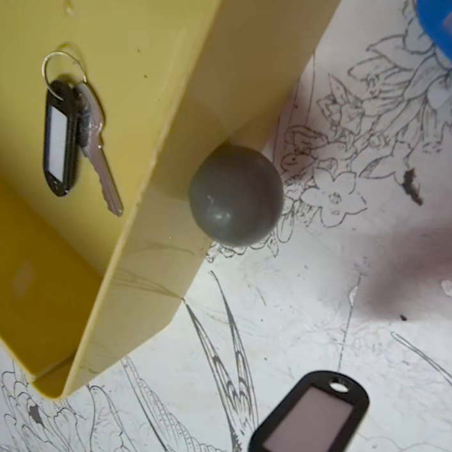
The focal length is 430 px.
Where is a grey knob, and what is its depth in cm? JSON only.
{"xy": [235, 195], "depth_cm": 12.2}
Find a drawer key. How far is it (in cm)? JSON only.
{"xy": [63, 137], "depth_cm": 19.1}
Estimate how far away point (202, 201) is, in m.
0.124
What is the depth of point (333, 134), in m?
0.144
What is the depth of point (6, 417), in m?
0.315
